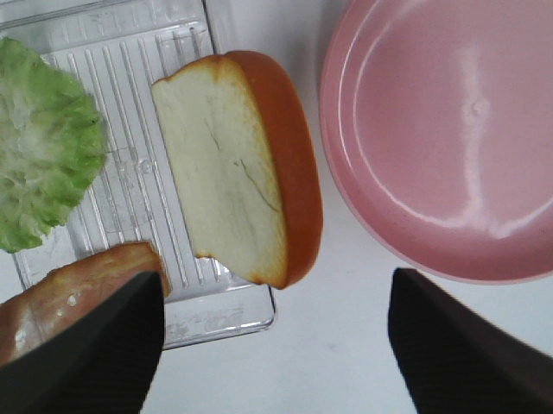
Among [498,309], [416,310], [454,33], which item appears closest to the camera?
[416,310]

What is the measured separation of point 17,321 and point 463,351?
222mm

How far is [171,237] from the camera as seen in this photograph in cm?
28.0

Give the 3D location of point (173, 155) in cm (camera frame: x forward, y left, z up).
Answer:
(25.5, 6.1, 1.9)

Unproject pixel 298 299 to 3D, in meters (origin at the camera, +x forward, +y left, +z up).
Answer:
(0.287, -0.016, -0.075)

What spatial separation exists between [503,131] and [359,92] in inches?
3.68

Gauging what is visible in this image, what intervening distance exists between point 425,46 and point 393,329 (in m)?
0.199

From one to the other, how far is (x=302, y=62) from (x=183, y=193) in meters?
0.110

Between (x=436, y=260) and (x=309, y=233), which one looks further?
(x=436, y=260)

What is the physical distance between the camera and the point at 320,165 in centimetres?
27.6

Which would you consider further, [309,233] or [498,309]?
[498,309]

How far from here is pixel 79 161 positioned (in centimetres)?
26.7

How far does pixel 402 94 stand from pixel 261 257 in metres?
0.148

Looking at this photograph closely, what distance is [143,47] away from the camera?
0.266 metres

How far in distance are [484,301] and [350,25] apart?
198 mm

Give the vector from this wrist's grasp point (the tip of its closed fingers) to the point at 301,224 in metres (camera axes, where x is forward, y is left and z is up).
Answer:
(0.035, -0.010, 0.018)

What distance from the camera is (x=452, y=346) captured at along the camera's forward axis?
0.085 m

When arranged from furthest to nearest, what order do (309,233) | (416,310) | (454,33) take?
1. (454,33)
2. (309,233)
3. (416,310)

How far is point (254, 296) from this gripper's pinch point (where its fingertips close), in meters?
0.171

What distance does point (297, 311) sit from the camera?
288 millimetres

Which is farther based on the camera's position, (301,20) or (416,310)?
(301,20)

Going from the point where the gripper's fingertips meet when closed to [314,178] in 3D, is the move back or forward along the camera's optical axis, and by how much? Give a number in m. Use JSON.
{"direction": "forward", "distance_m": 0.037}

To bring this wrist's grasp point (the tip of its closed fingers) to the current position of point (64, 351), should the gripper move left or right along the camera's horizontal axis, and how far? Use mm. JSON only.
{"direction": "left", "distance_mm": 38}

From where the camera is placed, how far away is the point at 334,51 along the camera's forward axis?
24.4 centimetres

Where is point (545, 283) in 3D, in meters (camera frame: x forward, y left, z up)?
(0.285, -0.179, -0.063)

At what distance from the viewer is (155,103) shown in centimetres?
26.0

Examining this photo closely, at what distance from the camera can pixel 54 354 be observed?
7.7 cm
